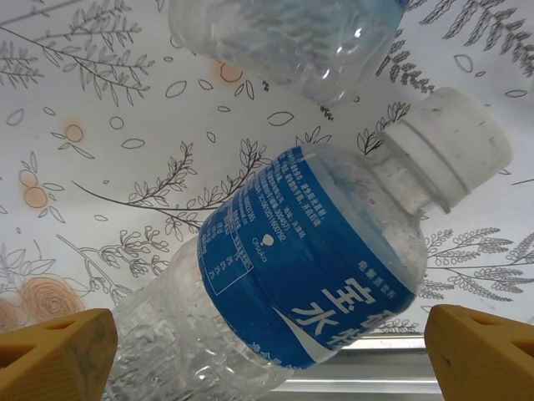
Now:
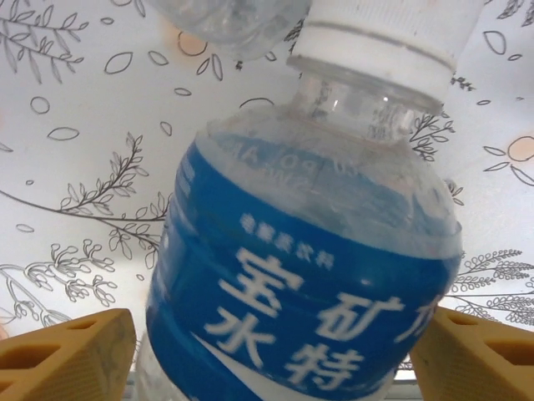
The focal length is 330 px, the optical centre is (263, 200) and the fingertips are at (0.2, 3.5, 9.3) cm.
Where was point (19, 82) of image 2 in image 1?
[102, 106]
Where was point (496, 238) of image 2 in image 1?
[479, 217]
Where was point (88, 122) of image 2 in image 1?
[151, 134]
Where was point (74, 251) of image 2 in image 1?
[138, 236]
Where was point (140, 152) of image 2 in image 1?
[191, 156]
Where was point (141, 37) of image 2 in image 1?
[193, 69]
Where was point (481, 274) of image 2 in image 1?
[467, 249]
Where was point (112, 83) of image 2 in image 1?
[170, 104]
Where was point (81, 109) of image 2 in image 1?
[147, 125]
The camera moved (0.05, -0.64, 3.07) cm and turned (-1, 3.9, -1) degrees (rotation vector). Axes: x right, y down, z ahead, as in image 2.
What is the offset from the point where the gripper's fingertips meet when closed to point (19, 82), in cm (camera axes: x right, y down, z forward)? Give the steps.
Match in image 1: (102, 106)
Lens distortion: small
With the camera's turn undone = (102, 106) rotated by (1, -3.9, 1) degrees = (74, 93)
Shift in x = 74 - 19 = 55 px
Pixels from centre = 74 - 263 = -189 px
Depth = (focal length · move right - pixels from centre · move ahead) / shift = (330 · 0.05 - (-189) · 3.07) / 55 = (16.5 - (-580.23)) / 55 = 596.73 / 55 = 10.8 cm
Right of the camera = (x - centre x) · depth / focal length = (19 - 263) · 10.8 / 330 = -8.0 cm
Down from the camera = (y - centre y) · depth / focal length = (82 - 200) · 10.8 / 330 = -3.9 cm
From the fingertips = (right, down, depth) - fingertips = (-8.0, -3.9, 10.8) - (0.2, 3.5, 9.3) = (-8.2, -7.4, 1.5) cm
Between the fingers? no
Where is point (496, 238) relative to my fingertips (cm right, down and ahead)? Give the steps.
Match in image 1: (479, 217)
Lens distortion: small
With the camera's turn undone = (479, 217) rotated by (1, -3.9, 1) degrees = (448, 214)
Shift in x = 448 - 496 = -48 px
Pixels from centre = 448 - 263 = 185 px
Depth = (focal length · move right - pixels from centre · move ahead) / shift = (330 · 0.05 - 185 · 3.07) / (-48) = (16.5 - 567.95) / (-48) = -551.45 / (-48) = 11.5 cm
Right of the camera ≈ 8.3 cm
Down from the camera ≈ 1.3 cm
From the fingertips = (right, down, depth) - fingertips = (8.3, 1.3, 11.5) - (0.2, 3.5, 9.3) = (8.1, -2.2, 2.2) cm
Between the fingers? no
